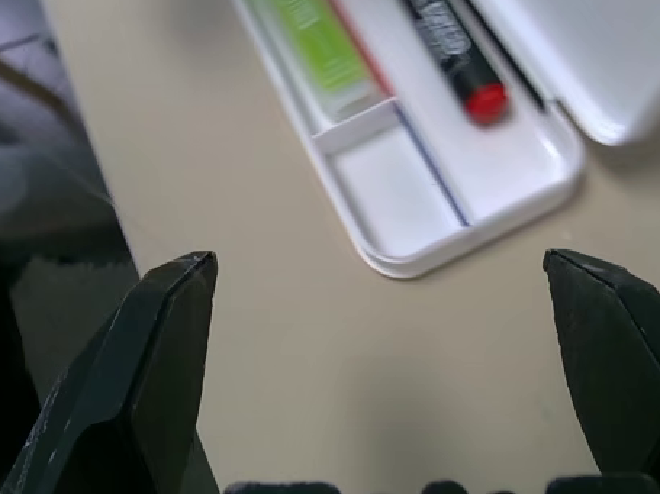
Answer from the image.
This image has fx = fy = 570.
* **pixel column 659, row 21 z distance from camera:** 0.16 m
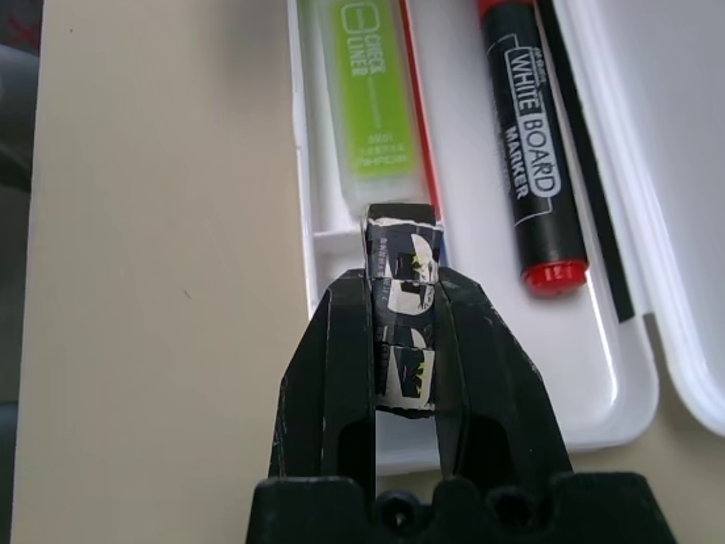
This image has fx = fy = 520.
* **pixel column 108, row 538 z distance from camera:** 0.14 m
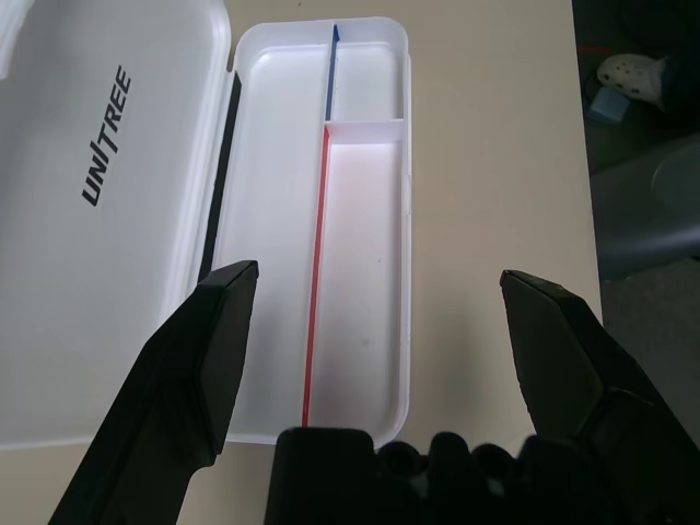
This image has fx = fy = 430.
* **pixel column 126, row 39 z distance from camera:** 0.15 m
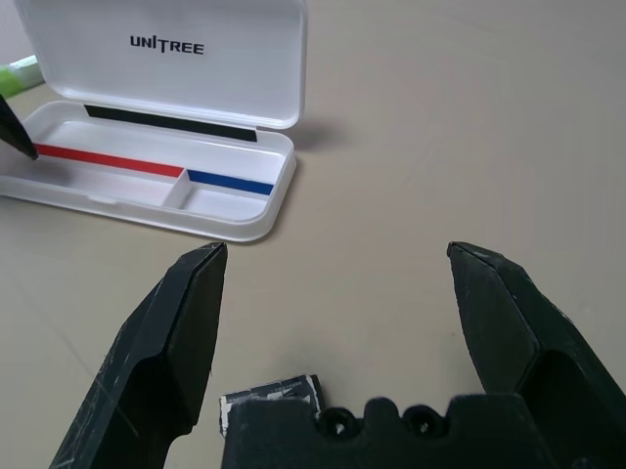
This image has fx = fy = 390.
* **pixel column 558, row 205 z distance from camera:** 0.23 m
